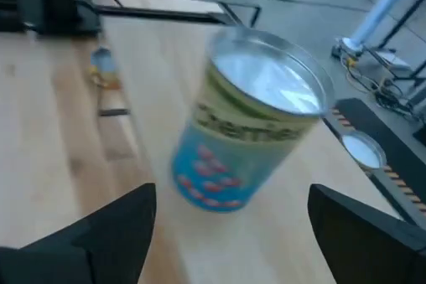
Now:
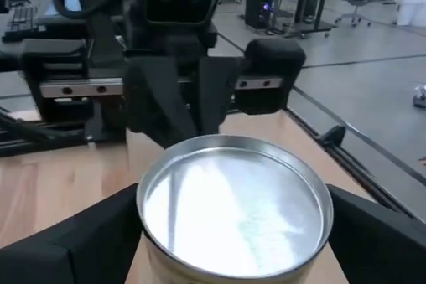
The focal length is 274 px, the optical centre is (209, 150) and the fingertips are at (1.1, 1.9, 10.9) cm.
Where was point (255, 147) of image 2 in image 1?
[286, 48]
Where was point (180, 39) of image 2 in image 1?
out of view
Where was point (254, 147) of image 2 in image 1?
[286, 49]
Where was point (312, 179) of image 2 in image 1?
[322, 78]
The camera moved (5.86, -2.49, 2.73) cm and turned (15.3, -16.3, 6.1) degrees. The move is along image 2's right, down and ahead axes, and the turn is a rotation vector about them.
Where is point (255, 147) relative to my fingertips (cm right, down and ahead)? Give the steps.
Same point in image 1: (286, 48)
Lens distortion: small
With the camera's turn undone = (286, 48) rotated by (-15.3, 16.3, -6.1) degrees = (363, 106)
Shift in x = 363 − 255 = 108 px
Pixels from centre = 363 − 209 = 154 px
Depth = (focal length × move right − pixels from centre × move ahead) / shift = (274 × 5.86 − 154 × 2.73) / 108 = (1605.64 − 420.42) / 108 = 1185.22 / 108 = 11.0 cm
Right of the camera = (x − centre x) × depth / focal length = (255 − 209) × 11.0 / 274 = 1.8 cm
Down from the camera = (y − centre y) × depth / focal length = (147 − 150) × 11.0 / 274 = -0.1 cm
From the fingertips = (right, down, depth) − fingertips = (1.8, -0.1, 11.0) − (1.1, 1.9, 10.9) = (0.7, -2.0, 0.1) cm
Is that point where the fingertips would close? no
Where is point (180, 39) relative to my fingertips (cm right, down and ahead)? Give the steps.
Same point in image 1: out of view, so can't triangulate
Depth ≈ 18.7 cm
Right of the camera = (x − centre x) × depth / focal length = (180 − 209) × 18.7 / 274 = -2.0 cm
Down from the camera = (y − centre y) × depth / focal length = (39 − 150) × 18.7 / 274 = -7.6 cm
From the fingertips = (right, down, depth) − fingertips = (-2.0, -7.6, 18.7) − (1.1, 1.9, 10.9) = (-3.1, -9.5, 7.8) cm
Is that point where the fingertips would close? no
